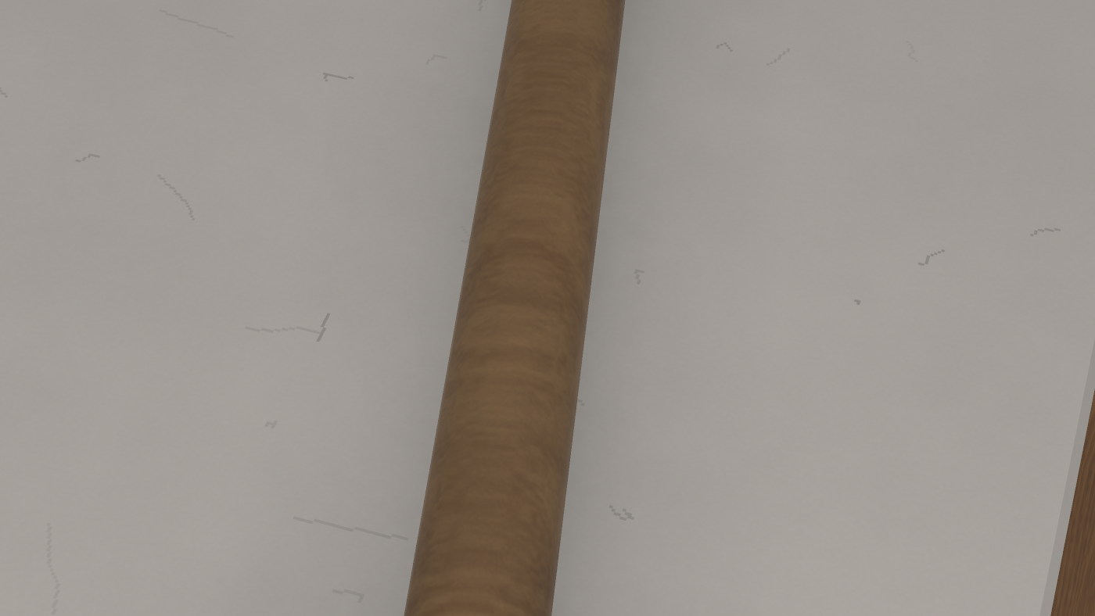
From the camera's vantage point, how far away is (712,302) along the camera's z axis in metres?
0.431

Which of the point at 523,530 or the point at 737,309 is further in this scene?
the point at 737,309

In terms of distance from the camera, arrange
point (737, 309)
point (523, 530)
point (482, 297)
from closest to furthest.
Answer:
point (523, 530) → point (482, 297) → point (737, 309)

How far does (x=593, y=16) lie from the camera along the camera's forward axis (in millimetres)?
454

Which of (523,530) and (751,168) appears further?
(751,168)

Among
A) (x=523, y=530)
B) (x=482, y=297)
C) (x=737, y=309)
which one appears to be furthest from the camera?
(x=737, y=309)

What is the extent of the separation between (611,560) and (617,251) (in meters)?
0.078

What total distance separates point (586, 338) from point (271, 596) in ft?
0.276

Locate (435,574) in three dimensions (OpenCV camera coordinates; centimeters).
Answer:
(-1.9, 4.5, 35.7)

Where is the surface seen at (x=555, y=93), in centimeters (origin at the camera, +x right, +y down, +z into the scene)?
(0.2, -4.4, 43.4)

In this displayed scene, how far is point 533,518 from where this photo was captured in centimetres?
36.6

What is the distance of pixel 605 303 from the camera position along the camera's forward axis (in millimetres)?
430

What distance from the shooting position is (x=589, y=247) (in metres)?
0.416

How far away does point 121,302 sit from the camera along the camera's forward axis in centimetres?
42.9

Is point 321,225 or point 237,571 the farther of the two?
point 321,225

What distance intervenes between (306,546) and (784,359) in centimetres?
10.1

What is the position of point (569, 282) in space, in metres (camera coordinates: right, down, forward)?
(0.004, -0.005, 0.405)

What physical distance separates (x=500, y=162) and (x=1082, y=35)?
149 mm

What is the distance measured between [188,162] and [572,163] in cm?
8.8

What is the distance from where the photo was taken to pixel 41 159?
0.457 m

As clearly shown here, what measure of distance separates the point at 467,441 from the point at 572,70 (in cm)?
9.9

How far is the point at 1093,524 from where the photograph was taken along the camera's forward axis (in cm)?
137.7

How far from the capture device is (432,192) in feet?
1.480
